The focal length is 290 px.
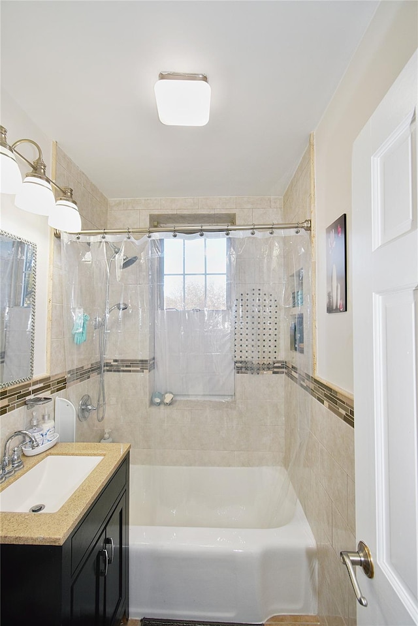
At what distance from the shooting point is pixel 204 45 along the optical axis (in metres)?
1.15

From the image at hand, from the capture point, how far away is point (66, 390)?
1.83m

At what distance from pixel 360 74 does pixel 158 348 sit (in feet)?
5.58

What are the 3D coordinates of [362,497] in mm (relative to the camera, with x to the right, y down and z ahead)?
(381, 459, 728)

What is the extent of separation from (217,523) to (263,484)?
0.43 m

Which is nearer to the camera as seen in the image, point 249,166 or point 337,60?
point 337,60

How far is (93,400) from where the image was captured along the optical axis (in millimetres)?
1945

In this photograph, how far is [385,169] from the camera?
0.64 m

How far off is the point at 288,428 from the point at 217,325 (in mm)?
945

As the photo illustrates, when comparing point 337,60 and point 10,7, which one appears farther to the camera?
point 337,60

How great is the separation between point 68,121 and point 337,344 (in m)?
1.85

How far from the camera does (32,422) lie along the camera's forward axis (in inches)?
57.9

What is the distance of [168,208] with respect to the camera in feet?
8.39

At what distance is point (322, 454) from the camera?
154 centimetres

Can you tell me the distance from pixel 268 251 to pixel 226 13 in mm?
1135

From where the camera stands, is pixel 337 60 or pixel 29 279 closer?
pixel 337 60

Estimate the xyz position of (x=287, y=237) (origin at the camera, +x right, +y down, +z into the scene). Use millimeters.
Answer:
(500, -488, 1874)

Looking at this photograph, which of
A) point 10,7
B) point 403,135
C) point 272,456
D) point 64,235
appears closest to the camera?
point 403,135

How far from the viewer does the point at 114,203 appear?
8.52 ft

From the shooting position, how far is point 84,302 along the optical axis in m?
1.88

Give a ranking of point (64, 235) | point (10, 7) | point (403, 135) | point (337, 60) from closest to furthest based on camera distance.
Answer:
point (403, 135), point (10, 7), point (337, 60), point (64, 235)

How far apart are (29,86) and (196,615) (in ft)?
9.15

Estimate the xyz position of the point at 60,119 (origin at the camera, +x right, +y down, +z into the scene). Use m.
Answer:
(-0.80, -1.05, 1.58)
